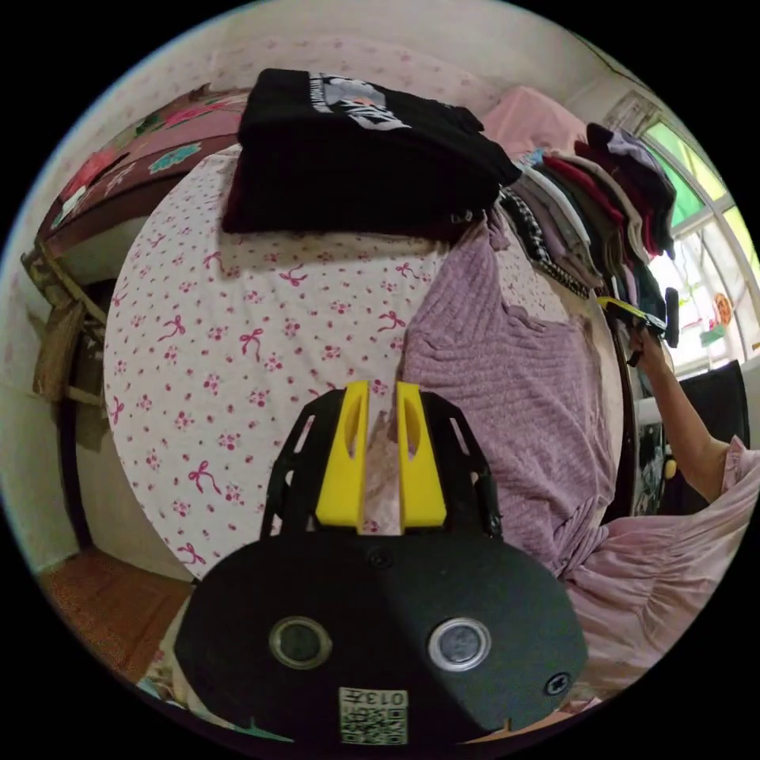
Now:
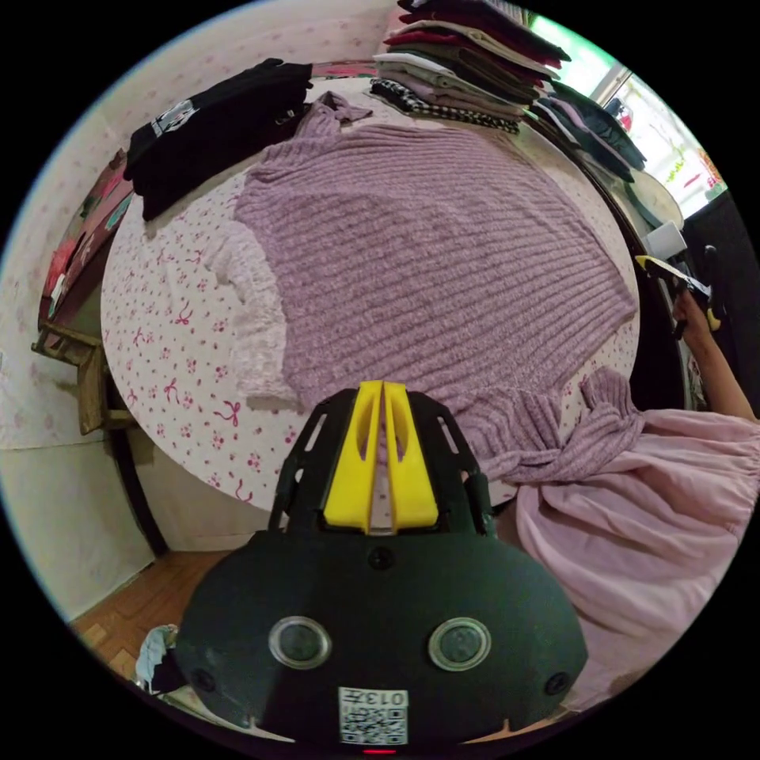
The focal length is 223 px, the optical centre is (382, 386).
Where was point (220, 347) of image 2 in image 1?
hidden
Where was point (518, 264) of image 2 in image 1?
[569, 476]
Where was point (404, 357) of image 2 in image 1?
hidden
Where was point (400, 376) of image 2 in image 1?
hidden
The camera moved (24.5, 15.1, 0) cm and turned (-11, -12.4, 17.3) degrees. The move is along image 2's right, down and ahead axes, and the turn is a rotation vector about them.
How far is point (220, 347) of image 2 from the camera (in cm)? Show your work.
Same point in image 1: hidden, so can't triangulate
Estimated depth ~ 20.0 cm
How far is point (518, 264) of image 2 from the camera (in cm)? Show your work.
Same point in image 1: (569, 476)
Lens distortion: too large to triangulate
Estimated depth ~ 23.1 cm
